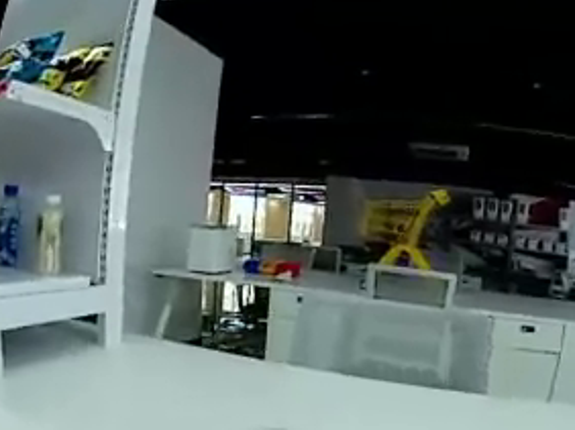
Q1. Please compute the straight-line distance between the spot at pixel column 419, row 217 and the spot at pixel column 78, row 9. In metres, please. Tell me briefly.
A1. The distance is about 1.96 meters.

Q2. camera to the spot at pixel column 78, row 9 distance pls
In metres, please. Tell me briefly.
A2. It's 1.00 meters away.

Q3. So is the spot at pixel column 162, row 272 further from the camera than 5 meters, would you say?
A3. no

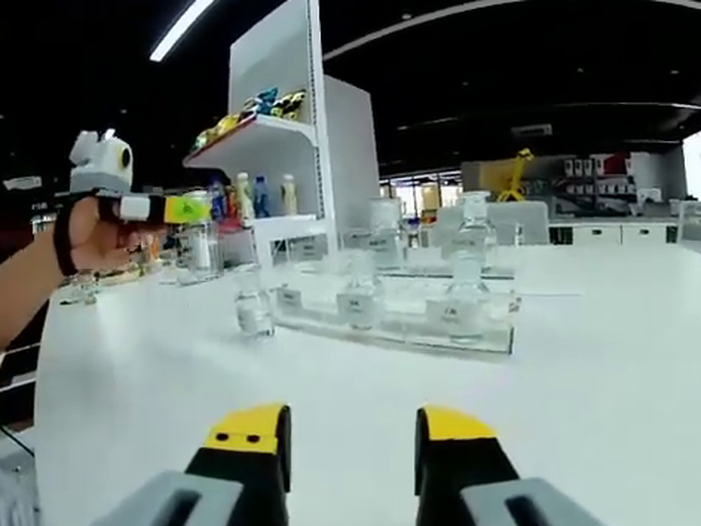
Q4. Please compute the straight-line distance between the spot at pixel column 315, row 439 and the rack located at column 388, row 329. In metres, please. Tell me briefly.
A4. The distance is about 0.17 meters.

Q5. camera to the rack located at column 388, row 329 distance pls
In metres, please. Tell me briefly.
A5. It's 0.34 meters away.

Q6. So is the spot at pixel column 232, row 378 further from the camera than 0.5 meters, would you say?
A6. no

